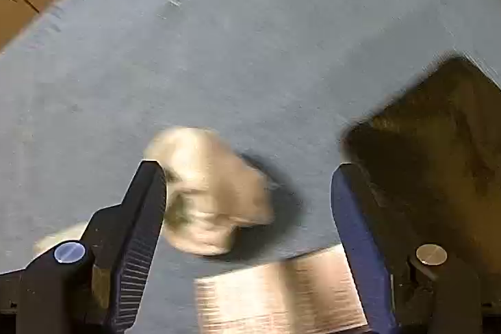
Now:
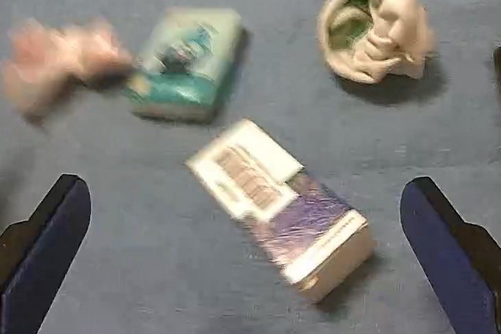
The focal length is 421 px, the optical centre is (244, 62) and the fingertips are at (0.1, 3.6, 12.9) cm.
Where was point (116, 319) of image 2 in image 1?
out of view
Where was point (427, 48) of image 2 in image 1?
[257, 194]
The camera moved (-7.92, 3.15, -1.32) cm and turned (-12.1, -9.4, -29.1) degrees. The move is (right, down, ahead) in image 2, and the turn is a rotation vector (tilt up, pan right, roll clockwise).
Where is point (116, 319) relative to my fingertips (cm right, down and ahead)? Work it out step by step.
Match in image 1: out of view, so can't triangulate
Depth ≈ 17.5 cm
Right of the camera ≈ -6.4 cm
Down from the camera ≈ 12.8 cm
From the fingertips = (right, down, depth) - fingertips = (-6.4, 12.8, 17.5) - (0.1, 3.6, 12.9) = (-6.5, 9.2, 4.6) cm
Is that point where the fingertips would close? no
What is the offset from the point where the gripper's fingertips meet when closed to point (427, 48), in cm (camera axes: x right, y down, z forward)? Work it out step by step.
Match in image 1: (257, 194)
Lens distortion: too large to triangulate
Depth ≈ 19.6 cm
Right of the camera ≈ 9.1 cm
Down from the camera ≈ -0.7 cm
From the fingertips = (right, down, depth) - fingertips = (9.1, -0.7, 19.6) - (0.1, 3.6, 12.9) = (9.0, -4.3, 6.7) cm
Is that point where the fingertips would close? no
